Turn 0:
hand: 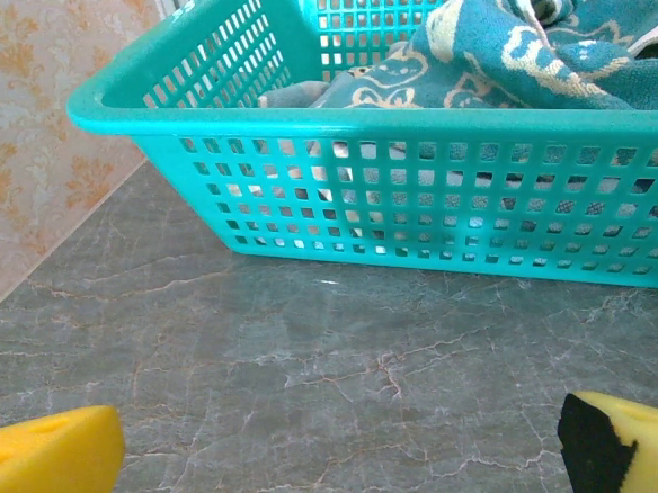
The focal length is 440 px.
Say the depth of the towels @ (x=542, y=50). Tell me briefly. The camera is separated from the towels @ (x=542, y=50) by 7.5 inches.
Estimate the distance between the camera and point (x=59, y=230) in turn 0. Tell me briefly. Point (x=59, y=230) in turn 0 is at a depth of 14.3 inches.
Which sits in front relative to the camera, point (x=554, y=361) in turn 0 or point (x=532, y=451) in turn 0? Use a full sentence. In the depth comparison of point (x=554, y=361) in turn 0 and point (x=532, y=451) in turn 0, the closer one is point (x=532, y=451) in turn 0.
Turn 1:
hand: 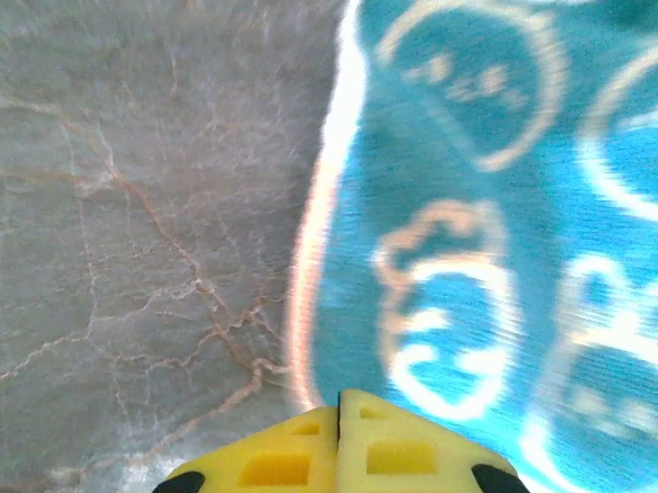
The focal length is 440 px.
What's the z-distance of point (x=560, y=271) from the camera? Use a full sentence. Relative to the camera, point (x=560, y=271) sits at a depth of 4.6 inches.
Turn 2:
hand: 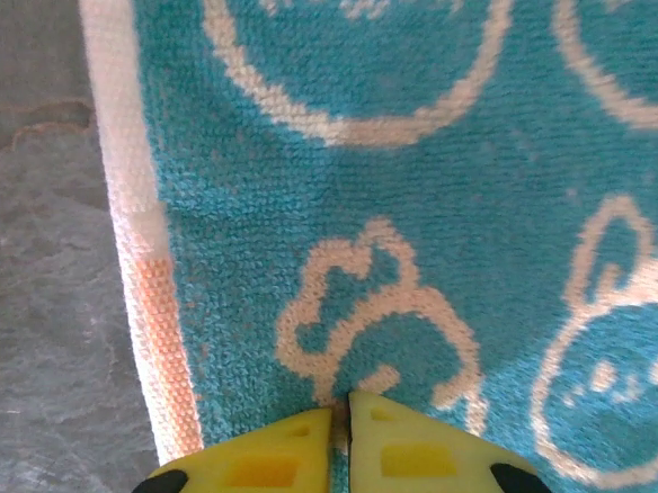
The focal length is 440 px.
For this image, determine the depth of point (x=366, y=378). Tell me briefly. Measured from the camera, point (x=366, y=378) is 3.5 inches away.
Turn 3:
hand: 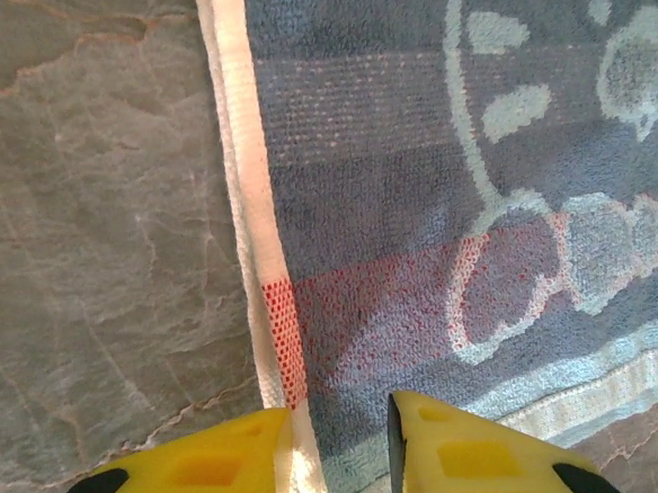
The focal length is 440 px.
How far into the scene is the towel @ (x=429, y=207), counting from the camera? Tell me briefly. The camera is separated from the towel @ (x=429, y=207) by 4.5 inches.
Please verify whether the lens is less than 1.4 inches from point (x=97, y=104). No
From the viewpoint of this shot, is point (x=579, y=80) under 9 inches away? Yes
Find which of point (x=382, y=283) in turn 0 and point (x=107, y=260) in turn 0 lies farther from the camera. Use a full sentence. Of the pair point (x=382, y=283) in turn 0 and point (x=107, y=260) in turn 0, the one farther out is point (x=107, y=260) in turn 0.
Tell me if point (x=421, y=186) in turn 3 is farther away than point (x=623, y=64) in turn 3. No
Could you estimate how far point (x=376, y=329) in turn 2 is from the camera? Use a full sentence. Point (x=376, y=329) in turn 2 lies at roughly 3.5 inches from the camera.
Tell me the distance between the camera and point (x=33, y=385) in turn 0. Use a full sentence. In camera coordinates, point (x=33, y=385) in turn 0 has a depth of 8.2 inches.
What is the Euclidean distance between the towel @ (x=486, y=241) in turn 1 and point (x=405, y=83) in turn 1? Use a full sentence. The 3D distance between the towel @ (x=486, y=241) in turn 1 and point (x=405, y=83) in turn 1 comes to 1.9 inches.
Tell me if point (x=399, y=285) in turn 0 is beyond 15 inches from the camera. No
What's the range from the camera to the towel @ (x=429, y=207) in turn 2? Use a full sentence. The towel @ (x=429, y=207) in turn 2 appears at a camera distance of 3.3 inches.
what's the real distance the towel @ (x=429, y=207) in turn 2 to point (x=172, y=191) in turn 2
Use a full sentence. distance from the towel @ (x=429, y=207) in turn 2 to point (x=172, y=191) in turn 2 is roughly 1.8 inches
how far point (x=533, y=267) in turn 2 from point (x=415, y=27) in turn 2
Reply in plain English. Straight-line distance, point (x=533, y=267) in turn 2 to point (x=415, y=27) in turn 2: 2.0 inches.
